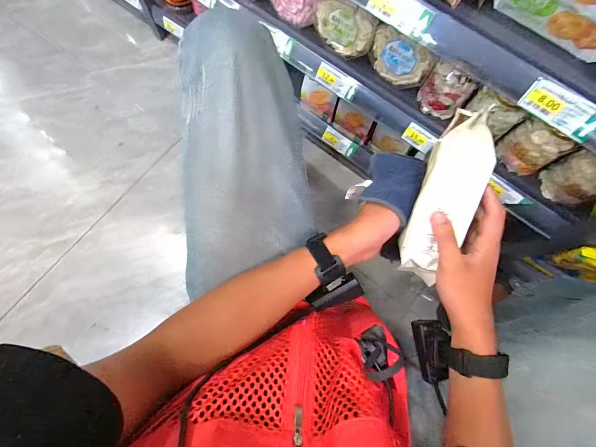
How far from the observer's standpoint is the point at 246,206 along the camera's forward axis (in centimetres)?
38.4

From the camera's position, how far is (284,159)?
1.280ft

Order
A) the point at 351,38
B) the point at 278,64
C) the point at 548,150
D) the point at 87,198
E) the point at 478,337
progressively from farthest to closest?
the point at 87,198, the point at 351,38, the point at 548,150, the point at 278,64, the point at 478,337

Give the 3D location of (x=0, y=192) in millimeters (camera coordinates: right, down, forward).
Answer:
(-775, -82, 817)

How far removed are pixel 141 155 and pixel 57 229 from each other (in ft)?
0.936

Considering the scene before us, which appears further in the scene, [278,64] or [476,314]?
[278,64]

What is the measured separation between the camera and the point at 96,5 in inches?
41.25

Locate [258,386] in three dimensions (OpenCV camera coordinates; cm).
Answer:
(-3.8, 16.0, 30.8)

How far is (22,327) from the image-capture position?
2.491 feet

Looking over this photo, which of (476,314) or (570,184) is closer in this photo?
(476,314)

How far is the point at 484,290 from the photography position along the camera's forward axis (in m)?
0.343

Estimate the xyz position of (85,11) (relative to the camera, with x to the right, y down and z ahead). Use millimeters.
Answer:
(-667, -666, 984)

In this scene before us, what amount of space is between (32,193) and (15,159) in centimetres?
10.4

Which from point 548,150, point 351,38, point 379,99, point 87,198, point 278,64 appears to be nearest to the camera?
point 278,64

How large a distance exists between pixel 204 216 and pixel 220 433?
22.4 centimetres

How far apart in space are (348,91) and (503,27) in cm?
27.2

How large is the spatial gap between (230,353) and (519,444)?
434mm

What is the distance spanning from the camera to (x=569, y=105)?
413 millimetres

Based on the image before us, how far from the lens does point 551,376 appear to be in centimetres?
41.3

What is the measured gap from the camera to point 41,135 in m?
0.841

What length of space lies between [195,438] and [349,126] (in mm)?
721

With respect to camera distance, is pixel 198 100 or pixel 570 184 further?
pixel 570 184

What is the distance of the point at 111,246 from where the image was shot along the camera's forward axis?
832mm
